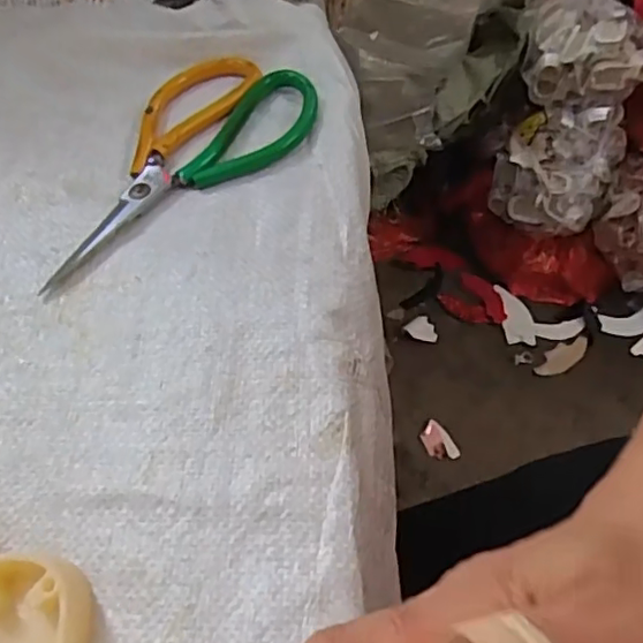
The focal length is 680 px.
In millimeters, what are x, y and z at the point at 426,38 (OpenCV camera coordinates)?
(148, -399, 959)

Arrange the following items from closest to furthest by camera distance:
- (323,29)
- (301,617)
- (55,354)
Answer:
(301,617) → (55,354) → (323,29)

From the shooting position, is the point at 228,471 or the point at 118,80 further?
the point at 118,80

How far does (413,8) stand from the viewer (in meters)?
0.92

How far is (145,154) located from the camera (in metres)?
0.39

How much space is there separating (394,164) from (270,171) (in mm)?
665

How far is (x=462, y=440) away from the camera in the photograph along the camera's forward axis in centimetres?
104.8

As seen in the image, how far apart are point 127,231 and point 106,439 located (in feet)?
0.40

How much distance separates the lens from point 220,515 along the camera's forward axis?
27.7 centimetres

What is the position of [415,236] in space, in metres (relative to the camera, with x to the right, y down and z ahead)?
(0.169, -0.153, 1.229)

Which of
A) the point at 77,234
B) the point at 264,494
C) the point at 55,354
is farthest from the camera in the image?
the point at 77,234

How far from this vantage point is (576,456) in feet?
1.53

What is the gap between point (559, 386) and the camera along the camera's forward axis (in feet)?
3.60

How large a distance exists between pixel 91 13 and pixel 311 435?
0.35m

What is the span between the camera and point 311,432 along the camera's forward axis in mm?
296

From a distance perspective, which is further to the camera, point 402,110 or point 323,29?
point 402,110

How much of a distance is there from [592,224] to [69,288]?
0.97 meters

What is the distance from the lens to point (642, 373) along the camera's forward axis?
1096 millimetres

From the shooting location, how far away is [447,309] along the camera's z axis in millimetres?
1164

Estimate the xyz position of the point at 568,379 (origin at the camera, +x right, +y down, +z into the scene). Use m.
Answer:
(0.396, 0.093, 1.103)

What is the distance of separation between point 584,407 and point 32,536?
95.3 cm

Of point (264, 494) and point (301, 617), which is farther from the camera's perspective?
point (264, 494)

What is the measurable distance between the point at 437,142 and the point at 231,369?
787 mm
